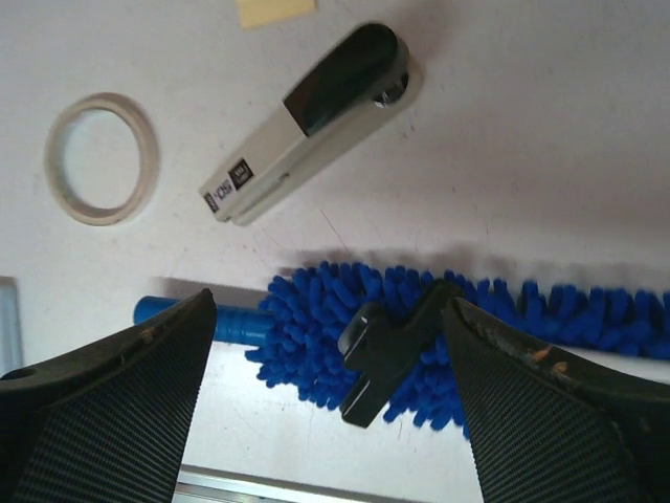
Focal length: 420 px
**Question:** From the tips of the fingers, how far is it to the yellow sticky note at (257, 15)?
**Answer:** Around 21.5 centimetres

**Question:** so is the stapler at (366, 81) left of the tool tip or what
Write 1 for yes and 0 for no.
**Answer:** 0

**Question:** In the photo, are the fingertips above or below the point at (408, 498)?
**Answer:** Above

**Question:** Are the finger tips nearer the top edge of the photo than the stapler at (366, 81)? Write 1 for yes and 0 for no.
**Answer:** 0

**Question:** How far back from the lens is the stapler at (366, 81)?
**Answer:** Around 20.0 centimetres

